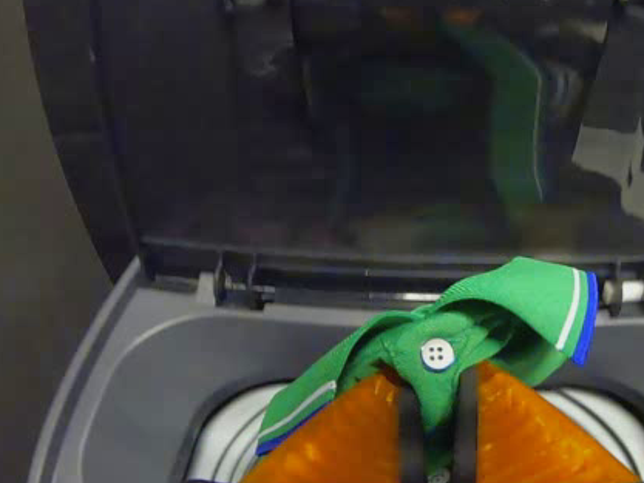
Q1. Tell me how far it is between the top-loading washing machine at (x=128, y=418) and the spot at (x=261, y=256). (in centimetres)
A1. 15.0 cm

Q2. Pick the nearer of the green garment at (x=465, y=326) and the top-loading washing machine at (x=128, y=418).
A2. The green garment

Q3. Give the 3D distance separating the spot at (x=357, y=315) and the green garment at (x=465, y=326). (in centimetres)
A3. 15.6 cm

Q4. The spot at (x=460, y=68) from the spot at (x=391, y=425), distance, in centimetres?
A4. 18.0 cm

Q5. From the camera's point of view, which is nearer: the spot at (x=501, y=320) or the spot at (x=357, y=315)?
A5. The spot at (x=501, y=320)

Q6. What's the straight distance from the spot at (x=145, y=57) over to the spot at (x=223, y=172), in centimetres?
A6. 8.6 cm

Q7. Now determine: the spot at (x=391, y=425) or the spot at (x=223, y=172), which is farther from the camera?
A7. The spot at (x=223, y=172)

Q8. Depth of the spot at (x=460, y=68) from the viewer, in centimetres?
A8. 21.3 cm

